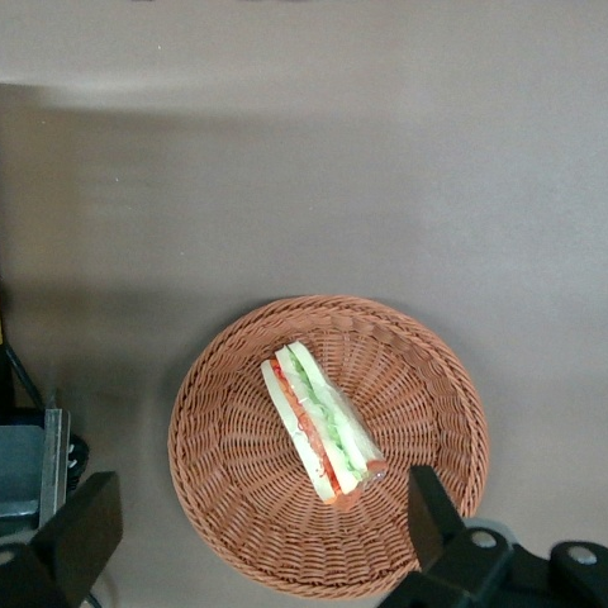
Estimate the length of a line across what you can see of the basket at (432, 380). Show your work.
Real size ≈ 29.0 cm
Edge pixels: (214, 552), (435, 336)
Size in the image = sqrt((435 - 214)^2 + (552 - 336)^2) = 309 px
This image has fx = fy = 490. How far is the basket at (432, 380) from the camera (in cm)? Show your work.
Depth = focal length * real size / size in the image = 490 * 29.0 / 309 = 46.0 cm
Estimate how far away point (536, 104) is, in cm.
45.7
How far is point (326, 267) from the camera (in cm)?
48.2
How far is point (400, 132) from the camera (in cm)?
46.4
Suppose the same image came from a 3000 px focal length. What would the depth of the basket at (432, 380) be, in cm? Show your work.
Depth = focal length * real size / size in the image = 3000 * 29.0 / 309 = 281.6 cm
